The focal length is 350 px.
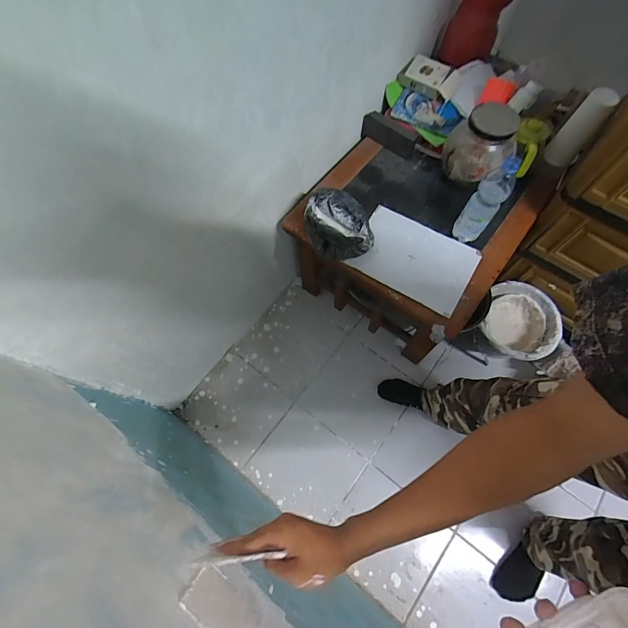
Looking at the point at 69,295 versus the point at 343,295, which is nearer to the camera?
the point at 69,295

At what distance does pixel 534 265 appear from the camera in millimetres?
985

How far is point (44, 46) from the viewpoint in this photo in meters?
0.336

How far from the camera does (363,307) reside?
1.031m

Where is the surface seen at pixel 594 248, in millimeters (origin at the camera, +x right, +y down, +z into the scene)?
(674, -156, 840)

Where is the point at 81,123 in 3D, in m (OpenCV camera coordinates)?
(-0.265, -0.217, 0.400)

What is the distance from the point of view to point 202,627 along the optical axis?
0.335 m

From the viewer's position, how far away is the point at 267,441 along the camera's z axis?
1.034 m

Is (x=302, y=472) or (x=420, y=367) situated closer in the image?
(x=302, y=472)

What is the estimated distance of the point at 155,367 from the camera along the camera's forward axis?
81.8 cm

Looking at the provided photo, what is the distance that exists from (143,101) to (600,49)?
101.9 cm

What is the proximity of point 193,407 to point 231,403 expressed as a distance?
114 mm

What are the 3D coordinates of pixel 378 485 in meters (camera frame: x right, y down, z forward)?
(0.182, 0.486, 0.991)

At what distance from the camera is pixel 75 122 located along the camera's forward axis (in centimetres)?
39.3

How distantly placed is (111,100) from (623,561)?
3.650ft

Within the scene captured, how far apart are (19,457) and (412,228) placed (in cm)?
81.4

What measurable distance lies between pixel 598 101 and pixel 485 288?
49.9 centimetres

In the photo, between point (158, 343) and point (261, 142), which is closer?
point (261, 142)

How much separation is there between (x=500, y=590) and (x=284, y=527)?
2.774 ft

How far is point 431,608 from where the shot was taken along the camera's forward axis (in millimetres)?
883

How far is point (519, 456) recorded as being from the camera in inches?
13.65

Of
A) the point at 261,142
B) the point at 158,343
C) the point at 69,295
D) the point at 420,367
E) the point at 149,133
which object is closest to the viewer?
the point at 149,133

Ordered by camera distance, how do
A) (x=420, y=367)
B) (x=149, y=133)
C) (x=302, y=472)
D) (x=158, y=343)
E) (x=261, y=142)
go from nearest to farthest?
(x=149, y=133), (x=261, y=142), (x=158, y=343), (x=302, y=472), (x=420, y=367)
